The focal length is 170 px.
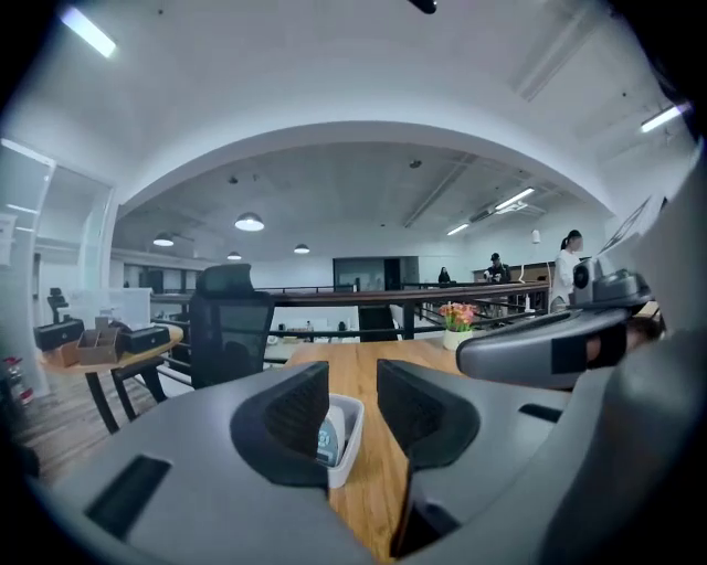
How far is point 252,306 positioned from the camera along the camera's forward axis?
2.447ft

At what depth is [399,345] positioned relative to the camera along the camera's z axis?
724 millimetres

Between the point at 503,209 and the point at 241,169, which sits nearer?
the point at 241,169

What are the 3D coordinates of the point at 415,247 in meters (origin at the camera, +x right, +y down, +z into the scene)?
(2.113, -1.149, 5.443)

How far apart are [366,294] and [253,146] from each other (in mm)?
1469

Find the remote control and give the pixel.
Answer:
[327, 437]

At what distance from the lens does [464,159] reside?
2575 mm

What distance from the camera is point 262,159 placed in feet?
8.223

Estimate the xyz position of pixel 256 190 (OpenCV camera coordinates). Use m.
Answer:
(-2.349, -2.213, 3.432)

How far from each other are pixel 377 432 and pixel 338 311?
6143 millimetres

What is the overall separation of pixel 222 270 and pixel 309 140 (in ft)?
3.800

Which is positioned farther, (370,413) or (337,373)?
(337,373)

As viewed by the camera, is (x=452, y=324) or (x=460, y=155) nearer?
(x=452, y=324)

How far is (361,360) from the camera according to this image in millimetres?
608

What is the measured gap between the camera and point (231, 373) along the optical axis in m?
0.665

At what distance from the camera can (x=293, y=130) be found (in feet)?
3.107

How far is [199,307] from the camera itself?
28.13 inches

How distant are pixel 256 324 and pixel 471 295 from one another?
1224 millimetres
